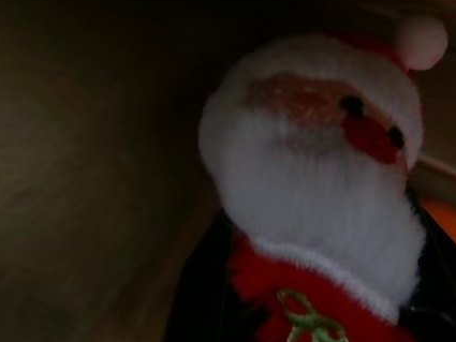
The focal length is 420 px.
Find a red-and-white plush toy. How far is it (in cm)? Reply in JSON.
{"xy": [311, 137], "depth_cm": 6.6}
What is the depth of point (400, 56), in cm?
9.9
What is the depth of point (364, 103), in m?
0.08
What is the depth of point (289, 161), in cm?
6.4
